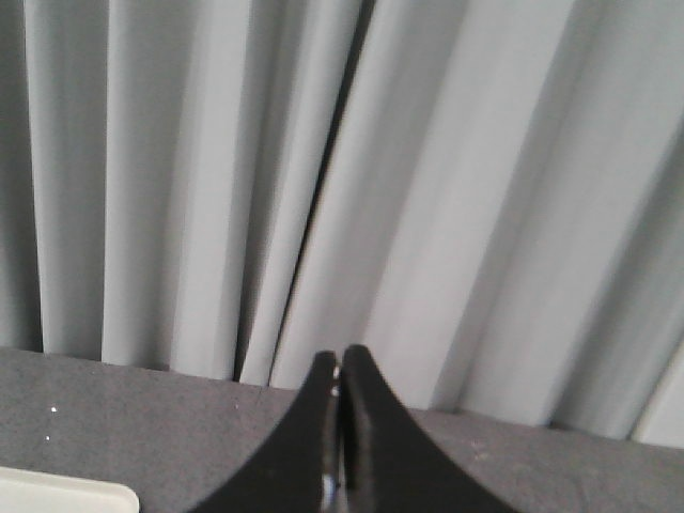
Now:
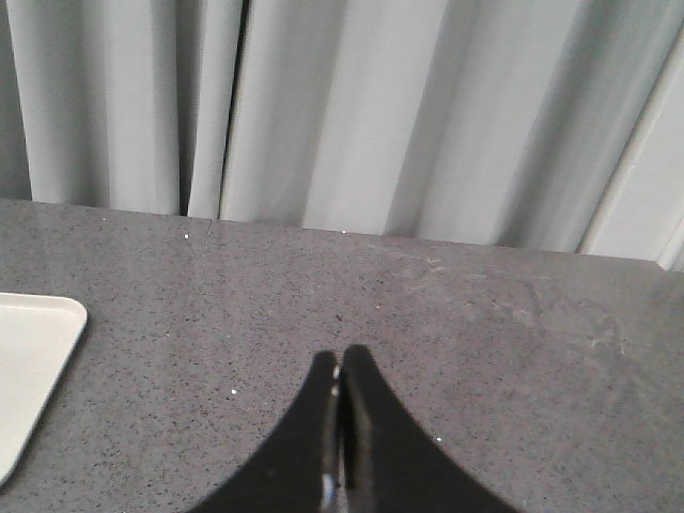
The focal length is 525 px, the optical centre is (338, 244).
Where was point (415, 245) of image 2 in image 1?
[459, 424]
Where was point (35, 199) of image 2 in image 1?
[104, 360]
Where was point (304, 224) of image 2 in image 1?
hidden
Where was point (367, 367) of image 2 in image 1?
on the gripper
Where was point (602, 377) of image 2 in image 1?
out of view
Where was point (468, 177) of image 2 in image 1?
[514, 359]
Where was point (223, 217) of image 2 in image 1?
[273, 385]
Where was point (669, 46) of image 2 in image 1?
out of view
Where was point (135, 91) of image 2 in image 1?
[204, 275]
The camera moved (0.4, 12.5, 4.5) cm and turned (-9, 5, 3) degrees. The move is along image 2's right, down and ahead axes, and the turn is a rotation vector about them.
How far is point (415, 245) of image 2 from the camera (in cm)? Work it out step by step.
Same point in image 1: (459, 424)
Lens distortion: small
Corrected for the turn = (459, 424) rotated by (9, -5, -3) degrees = (414, 329)
Disparity in y = 329 − 245 = 84 px
Pixels from centre = 329 − 244 = 85 px
Depth = (focal length × move down − pixels from centre × move ahead) ÷ disparity = (525 × 12.5 − 85 × 4.5) ÷ 84 = (6562.5 − 382.5) ÷ 84 = 6180 ÷ 84 = 73.6 cm
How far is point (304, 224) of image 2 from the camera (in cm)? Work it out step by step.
Same point in image 1: hidden, so can't triangulate
Depth ≈ 78.4 cm
